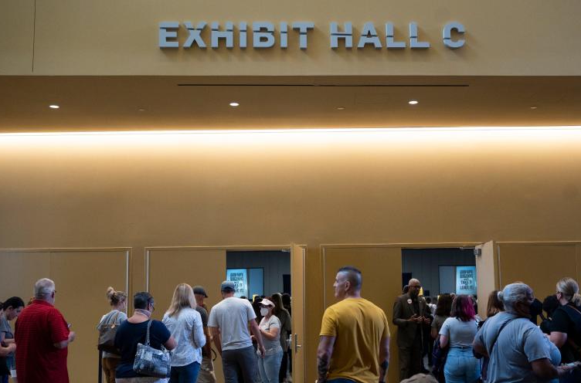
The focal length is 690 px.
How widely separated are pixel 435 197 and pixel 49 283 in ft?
19.4

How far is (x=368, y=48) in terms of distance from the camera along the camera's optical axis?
24.5ft

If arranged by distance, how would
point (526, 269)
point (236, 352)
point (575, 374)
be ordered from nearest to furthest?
point (575, 374) → point (236, 352) → point (526, 269)

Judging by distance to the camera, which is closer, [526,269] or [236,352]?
[236,352]

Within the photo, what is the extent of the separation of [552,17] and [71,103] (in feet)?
18.5

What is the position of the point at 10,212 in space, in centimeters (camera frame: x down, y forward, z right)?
(31, 1016, -406)

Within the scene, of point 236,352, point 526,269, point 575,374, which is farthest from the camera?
point 526,269

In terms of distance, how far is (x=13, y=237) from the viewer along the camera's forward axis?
33.1 feet

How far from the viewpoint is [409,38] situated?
7476 millimetres

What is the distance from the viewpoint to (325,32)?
7.51 metres

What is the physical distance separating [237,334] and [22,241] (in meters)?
4.19

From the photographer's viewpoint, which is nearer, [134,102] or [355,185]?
[134,102]

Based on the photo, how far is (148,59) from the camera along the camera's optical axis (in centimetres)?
743

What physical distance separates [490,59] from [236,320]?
397 centimetres

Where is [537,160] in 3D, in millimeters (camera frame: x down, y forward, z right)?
(-462, 10080, 3640)

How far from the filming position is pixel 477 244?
974 cm

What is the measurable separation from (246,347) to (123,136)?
4.15 m

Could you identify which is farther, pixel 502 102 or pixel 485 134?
pixel 485 134

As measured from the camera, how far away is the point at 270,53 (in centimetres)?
747

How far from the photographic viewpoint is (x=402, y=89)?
26.1ft

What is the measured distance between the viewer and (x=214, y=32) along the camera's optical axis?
744 centimetres

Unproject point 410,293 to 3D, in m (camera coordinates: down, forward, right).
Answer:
(1.38, 9.24, 1.62)

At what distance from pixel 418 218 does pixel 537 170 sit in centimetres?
191
